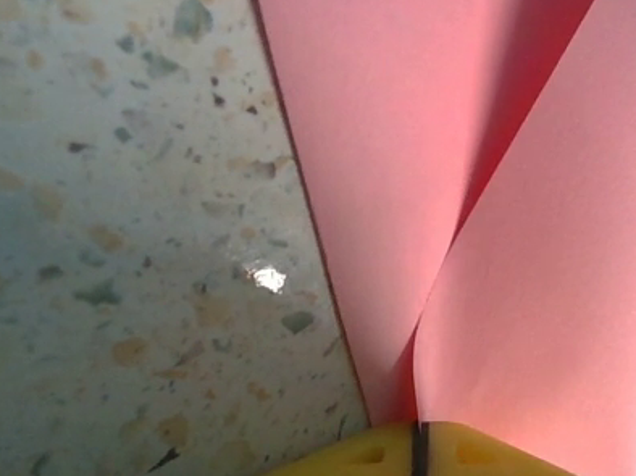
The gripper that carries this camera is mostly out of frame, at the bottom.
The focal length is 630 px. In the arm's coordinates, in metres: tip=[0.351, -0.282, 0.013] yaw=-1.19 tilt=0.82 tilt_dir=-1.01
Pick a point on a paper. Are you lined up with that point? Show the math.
Paper: at (496, 29)
Going straight down, the gripper lands at: (405, 448)
Error right in the image ≈ 0.014 m
Error up in the image ≈ 0.060 m
Image right, in the arm's axes = (cos(yaw), sin(yaw)) = (cos(-1.19), sin(-1.19)) = (0.372, -0.928)
Image up, in the arm's axes = (-sin(yaw), cos(yaw)) = (0.928, 0.372)
Move = error right * image right + error up * image up = 0.014 * (0.372, -0.928) + 0.060 * (0.928, 0.372) = (0.061, 0.009) m
Target = tip + move = (0.351, -0.282) + (0.061, 0.009) = (0.412, -0.273) m
Distance to move = sqrt(0.061^2 + 0.009^2) = 0.062 m
Lined up (within 0.02 m)? 0.062 >= 0.02, so no
